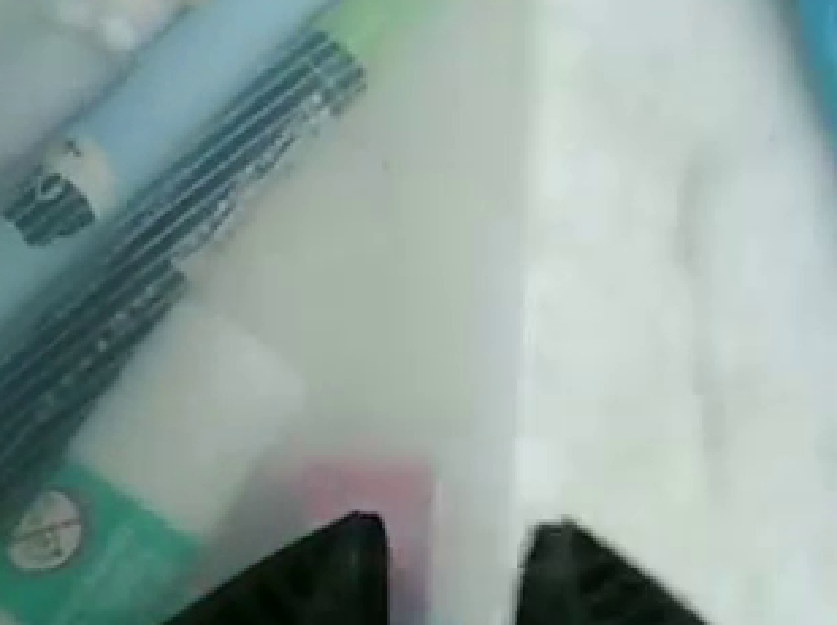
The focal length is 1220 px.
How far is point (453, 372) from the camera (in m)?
0.160
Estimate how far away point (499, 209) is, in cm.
16.5
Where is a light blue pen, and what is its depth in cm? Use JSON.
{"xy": [204, 58], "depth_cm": 16.4}
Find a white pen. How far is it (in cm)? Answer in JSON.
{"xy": [12, 98], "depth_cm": 16.3}
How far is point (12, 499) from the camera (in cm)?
15.2
